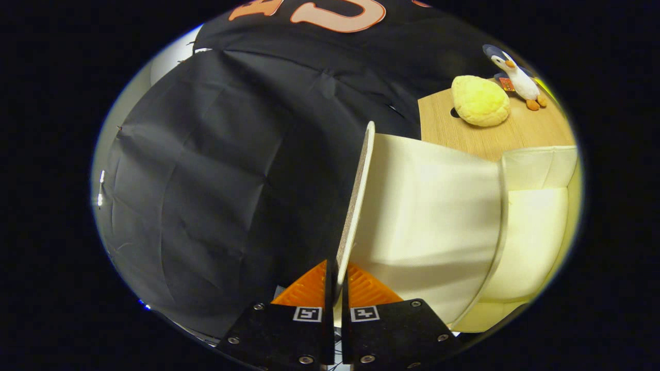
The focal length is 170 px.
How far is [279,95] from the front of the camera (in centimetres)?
59.7

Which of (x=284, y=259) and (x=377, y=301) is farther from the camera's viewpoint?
(x=284, y=259)

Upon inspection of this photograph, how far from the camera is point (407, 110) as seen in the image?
2.425 feet

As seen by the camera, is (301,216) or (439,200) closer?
(439,200)

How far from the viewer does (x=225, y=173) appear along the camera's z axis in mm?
527

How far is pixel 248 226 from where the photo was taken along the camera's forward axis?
1.873ft

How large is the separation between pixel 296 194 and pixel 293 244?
24.1 cm

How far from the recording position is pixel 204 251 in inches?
18.44

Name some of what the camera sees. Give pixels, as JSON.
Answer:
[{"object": "small penguin toy", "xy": [518, 77]}, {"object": "yellow round plush", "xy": [480, 100]}, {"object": "wooden tabletop", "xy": [521, 134]}, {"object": "storage box", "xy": [536, 226]}]

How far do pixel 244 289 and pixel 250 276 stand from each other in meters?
0.093

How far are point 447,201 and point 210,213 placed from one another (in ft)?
2.240

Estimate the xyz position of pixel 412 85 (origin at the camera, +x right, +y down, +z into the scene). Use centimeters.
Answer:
(37.7, -59.8, 60.4)

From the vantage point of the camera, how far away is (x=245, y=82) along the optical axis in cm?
51.4

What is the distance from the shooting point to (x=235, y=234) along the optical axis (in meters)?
0.543

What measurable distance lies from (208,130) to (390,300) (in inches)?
29.54

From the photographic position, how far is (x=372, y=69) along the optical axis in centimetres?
56.3

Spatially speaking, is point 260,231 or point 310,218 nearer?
point 260,231

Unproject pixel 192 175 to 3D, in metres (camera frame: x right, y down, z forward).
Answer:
(-0.531, -0.070, 0.462)
